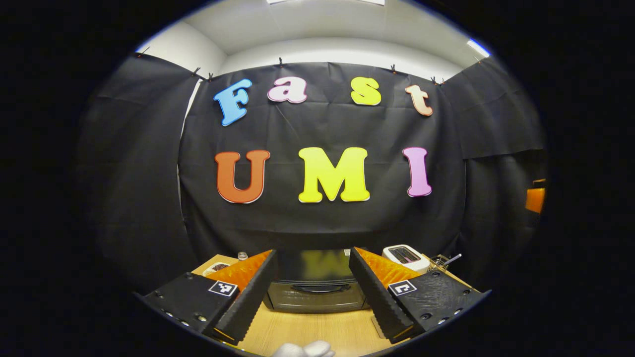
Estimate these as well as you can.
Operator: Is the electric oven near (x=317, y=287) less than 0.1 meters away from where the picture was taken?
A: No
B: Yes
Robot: A
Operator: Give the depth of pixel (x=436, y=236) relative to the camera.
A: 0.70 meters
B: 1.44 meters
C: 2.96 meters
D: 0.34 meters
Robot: A
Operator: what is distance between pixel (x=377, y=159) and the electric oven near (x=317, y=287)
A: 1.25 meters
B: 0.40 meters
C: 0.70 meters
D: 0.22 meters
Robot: C
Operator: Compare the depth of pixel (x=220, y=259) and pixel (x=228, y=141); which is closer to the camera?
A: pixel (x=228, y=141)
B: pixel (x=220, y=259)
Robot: B
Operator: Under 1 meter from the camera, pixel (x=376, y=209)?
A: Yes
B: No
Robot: A
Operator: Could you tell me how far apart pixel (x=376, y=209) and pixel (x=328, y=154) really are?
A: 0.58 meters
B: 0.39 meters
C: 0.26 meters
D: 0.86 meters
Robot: B
